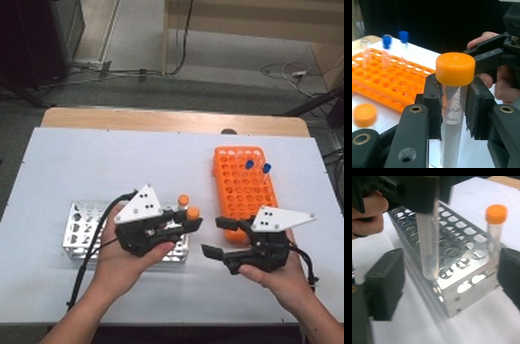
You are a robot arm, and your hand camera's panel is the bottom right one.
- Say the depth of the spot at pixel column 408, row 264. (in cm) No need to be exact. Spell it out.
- Thirty-one centimetres.
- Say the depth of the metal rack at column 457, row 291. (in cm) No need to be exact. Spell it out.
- Eighteen centimetres.
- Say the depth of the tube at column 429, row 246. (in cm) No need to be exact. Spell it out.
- Eleven centimetres.
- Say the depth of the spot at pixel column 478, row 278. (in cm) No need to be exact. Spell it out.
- Twenty centimetres.
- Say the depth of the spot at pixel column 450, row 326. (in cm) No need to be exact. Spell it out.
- Twenty-one centimetres.
